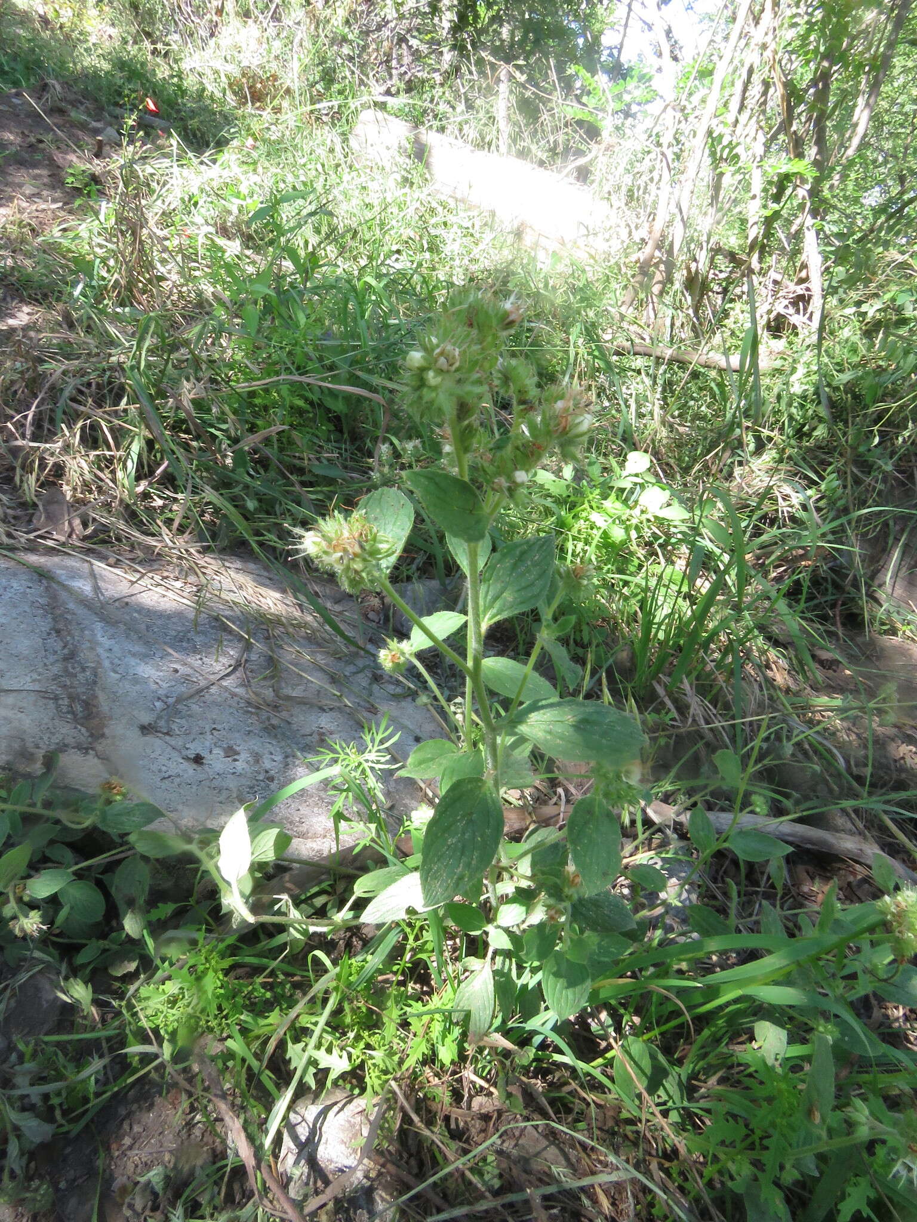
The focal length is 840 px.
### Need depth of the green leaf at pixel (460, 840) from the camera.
Looks like 46.2 cm.

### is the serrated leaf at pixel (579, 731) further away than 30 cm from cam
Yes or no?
yes

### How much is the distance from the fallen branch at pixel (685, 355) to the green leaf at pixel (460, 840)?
Somewhere around 93.7 cm.

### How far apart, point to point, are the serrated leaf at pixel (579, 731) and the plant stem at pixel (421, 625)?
10.4 cm or so.

